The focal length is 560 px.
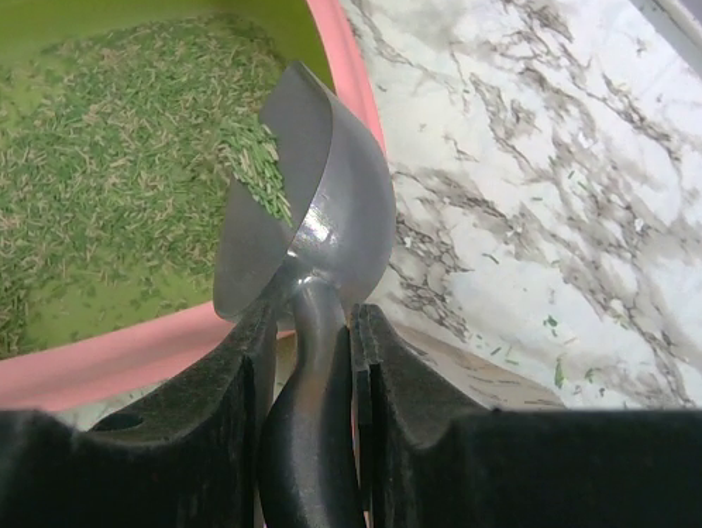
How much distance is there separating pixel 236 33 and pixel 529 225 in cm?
28.3

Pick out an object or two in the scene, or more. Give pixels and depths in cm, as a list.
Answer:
- grey scoop [324, 201]: 15.9 cm

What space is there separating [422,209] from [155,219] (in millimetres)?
206

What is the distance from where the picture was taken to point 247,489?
0.10 meters

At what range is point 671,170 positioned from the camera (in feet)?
1.59

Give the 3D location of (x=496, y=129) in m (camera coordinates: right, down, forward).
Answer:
(0.122, -0.113, 0.462)

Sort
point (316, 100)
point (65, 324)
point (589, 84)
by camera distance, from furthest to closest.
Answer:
point (589, 84) > point (65, 324) > point (316, 100)

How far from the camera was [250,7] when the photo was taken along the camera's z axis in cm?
42.1

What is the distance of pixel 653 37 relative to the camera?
49.2 cm

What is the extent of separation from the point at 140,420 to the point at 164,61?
40.0cm

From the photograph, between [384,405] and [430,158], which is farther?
[430,158]

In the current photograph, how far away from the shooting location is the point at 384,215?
0.18 metres

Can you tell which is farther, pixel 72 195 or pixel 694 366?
pixel 694 366

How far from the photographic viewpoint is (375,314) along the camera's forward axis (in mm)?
132

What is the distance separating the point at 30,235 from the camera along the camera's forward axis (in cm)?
39.3

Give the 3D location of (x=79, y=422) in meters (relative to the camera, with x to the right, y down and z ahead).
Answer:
(-0.195, 0.113, 0.395)

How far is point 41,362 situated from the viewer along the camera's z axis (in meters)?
0.28

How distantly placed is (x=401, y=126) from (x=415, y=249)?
10.0cm
